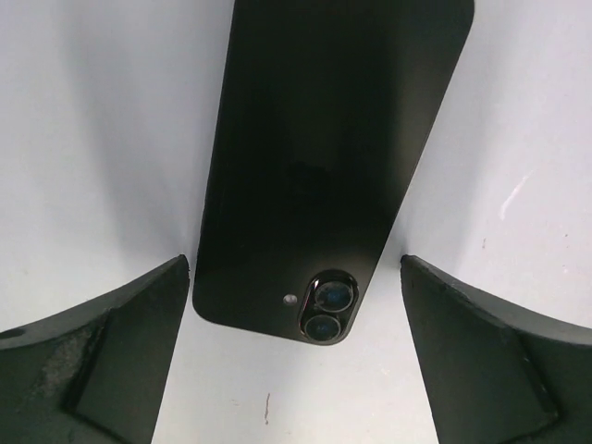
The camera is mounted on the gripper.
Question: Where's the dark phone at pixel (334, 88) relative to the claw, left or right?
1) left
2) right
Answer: 2

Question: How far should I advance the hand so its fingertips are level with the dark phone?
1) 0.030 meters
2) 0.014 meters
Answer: 1

